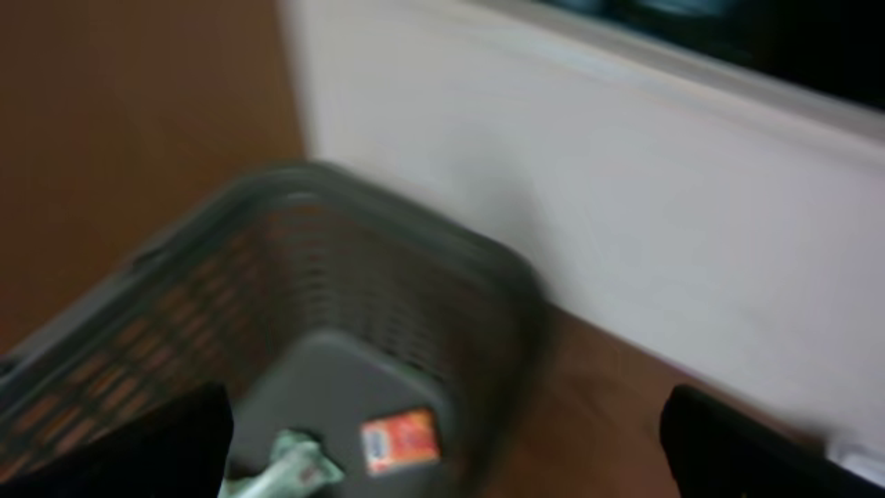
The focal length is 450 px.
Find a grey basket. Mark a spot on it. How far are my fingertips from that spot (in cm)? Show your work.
Where the fingertips would meet: at (440, 408), depth ≈ 9.5 cm
Grey basket: at (309, 256), depth ≈ 47.2 cm
Ahead = object depth - fingertip depth = 47.2 - 9.5 = 37.7 cm
Right of the fingertips ≈ -14.2 cm
Down from the fingertips ≈ -2.6 cm
Total distance = √(ahead² + right² + down²) = √(37.7² + (-14.2)² + (-2.6)²) = 40.4 cm
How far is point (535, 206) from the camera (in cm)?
56.8
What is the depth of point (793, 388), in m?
0.56
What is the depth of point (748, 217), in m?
0.45
